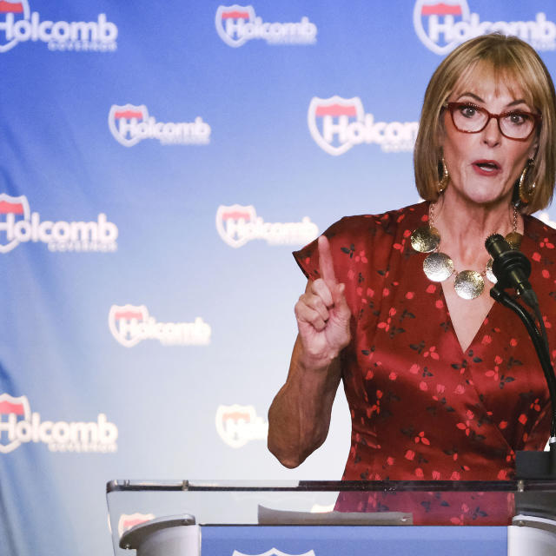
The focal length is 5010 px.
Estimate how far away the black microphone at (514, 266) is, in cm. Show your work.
Opposite edges: (490, 235), (532, 308)
Real size across the line of sight ~ 11.5 cm
Apparent size = sqrt((532 - 490)**2 + (308 - 235)**2) = 84 px
Depth = focal length * real size / apparent size = 5010 * 11.5 / 84 = 685.9 cm
